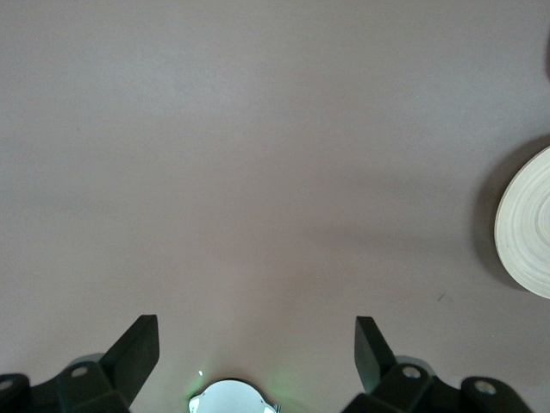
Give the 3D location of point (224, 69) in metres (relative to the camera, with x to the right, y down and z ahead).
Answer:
(-0.085, -0.232, 0.567)

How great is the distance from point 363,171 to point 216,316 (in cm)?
40.6

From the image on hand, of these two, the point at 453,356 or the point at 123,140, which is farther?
the point at 453,356

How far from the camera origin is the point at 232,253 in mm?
644

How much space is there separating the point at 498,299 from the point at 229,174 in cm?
57.1

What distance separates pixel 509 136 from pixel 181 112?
0.57 meters

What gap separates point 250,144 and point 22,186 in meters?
0.45

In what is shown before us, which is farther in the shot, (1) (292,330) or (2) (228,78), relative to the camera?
(1) (292,330)

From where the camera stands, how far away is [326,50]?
1.809ft

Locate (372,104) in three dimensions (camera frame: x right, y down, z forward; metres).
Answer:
(0.166, -0.173, 0.567)

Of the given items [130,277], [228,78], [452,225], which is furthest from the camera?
[130,277]

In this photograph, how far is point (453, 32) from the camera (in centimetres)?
53.6

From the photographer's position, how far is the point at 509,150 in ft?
1.88

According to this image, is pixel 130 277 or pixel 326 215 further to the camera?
pixel 130 277

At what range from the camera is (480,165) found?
58.2cm

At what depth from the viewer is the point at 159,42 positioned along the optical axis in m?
0.56

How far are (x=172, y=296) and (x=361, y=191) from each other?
0.42 m

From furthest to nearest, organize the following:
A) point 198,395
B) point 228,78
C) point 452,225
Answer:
point 198,395 > point 452,225 > point 228,78

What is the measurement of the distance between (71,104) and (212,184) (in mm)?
285

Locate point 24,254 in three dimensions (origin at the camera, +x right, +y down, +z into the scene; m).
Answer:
(-0.504, 0.097, 0.669)

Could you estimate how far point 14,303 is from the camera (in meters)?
0.70

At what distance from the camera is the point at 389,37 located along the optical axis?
54.2 centimetres

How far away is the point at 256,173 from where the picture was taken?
0.60 meters
